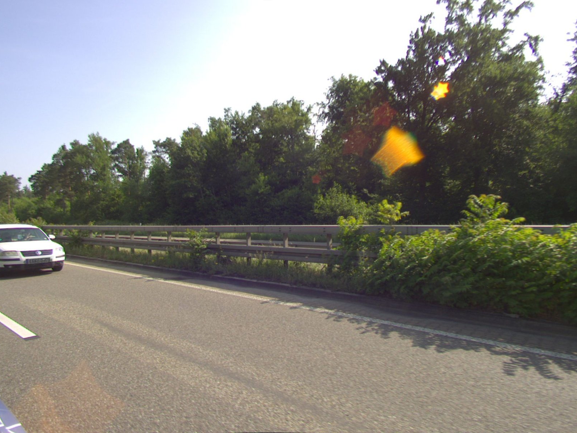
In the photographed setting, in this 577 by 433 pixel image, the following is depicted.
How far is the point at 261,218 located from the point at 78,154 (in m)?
56.7

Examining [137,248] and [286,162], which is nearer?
[137,248]

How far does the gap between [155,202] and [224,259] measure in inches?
2393

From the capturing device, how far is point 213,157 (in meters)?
50.8

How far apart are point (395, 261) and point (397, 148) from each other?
2279 cm

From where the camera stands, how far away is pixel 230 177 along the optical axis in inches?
2007

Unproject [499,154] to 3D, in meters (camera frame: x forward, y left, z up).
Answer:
(30.52, -17.28, 4.93)

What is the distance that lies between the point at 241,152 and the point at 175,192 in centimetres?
1138

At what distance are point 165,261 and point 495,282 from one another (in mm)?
8923

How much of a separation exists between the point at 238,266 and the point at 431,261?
4.99m

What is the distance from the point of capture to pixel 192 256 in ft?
38.4

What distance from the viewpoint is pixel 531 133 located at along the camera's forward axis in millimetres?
27996

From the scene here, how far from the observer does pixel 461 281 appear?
17.9ft

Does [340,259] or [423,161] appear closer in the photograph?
[340,259]

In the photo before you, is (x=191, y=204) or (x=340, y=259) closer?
(x=340, y=259)

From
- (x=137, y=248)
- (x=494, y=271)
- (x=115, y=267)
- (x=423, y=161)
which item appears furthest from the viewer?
(x=423, y=161)

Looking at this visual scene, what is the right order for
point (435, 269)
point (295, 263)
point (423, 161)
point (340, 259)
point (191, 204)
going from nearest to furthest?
1. point (435, 269)
2. point (340, 259)
3. point (295, 263)
4. point (423, 161)
5. point (191, 204)

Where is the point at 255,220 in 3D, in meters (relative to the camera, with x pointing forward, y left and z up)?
(43.00, 4.04, -0.47)

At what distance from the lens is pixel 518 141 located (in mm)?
27451

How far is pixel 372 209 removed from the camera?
137 ft

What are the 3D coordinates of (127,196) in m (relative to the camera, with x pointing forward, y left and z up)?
(66.87, 30.63, 3.68)

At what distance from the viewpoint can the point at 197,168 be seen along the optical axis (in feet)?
160

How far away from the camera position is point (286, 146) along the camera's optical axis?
177 ft
